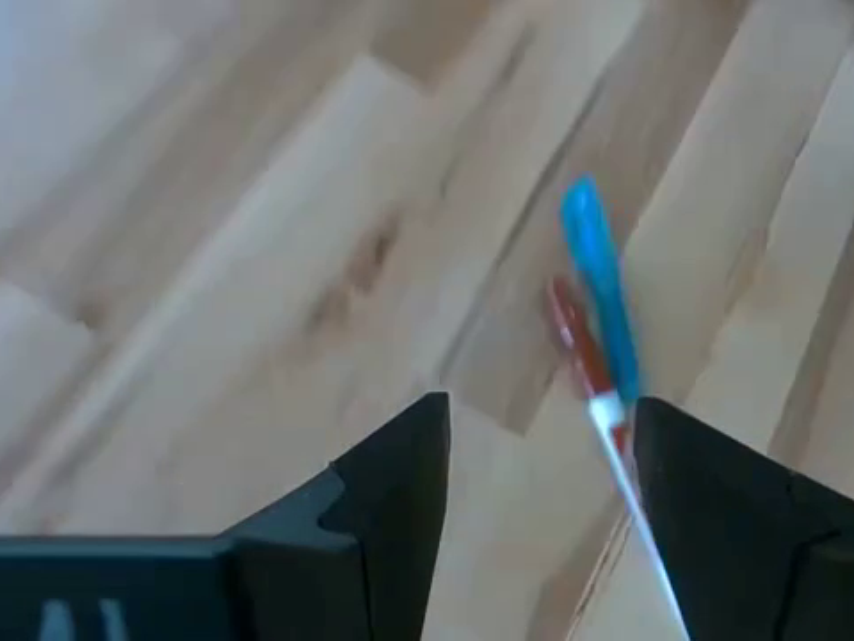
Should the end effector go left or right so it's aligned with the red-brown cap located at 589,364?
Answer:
Right
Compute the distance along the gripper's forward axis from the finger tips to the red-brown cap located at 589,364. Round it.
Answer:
About 4in
